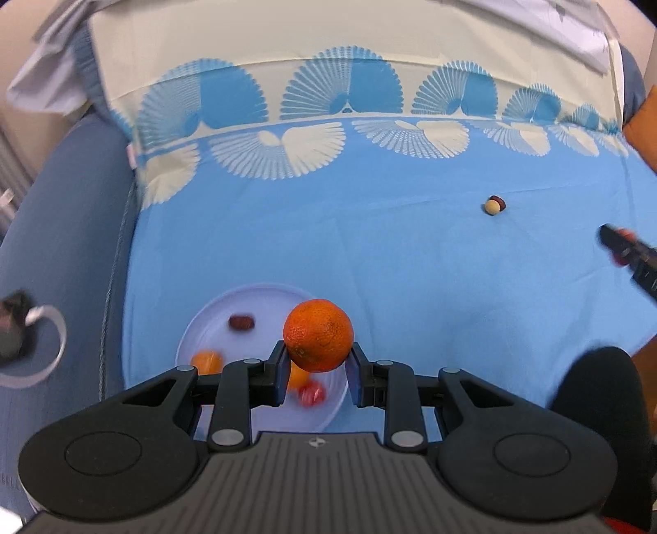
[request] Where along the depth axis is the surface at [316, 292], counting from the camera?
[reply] Around 15.6 inches.
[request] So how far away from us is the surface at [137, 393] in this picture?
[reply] Roughly 2.9 inches from the viewpoint.
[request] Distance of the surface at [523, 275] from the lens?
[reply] Roughly 15.6 inches.
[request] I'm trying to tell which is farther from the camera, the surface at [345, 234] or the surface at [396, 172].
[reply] The surface at [396, 172] lies farther out.
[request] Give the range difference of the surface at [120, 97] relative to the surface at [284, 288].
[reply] By about 2.2 inches.
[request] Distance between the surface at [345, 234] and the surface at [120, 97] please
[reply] Estimated: 20.3 inches.
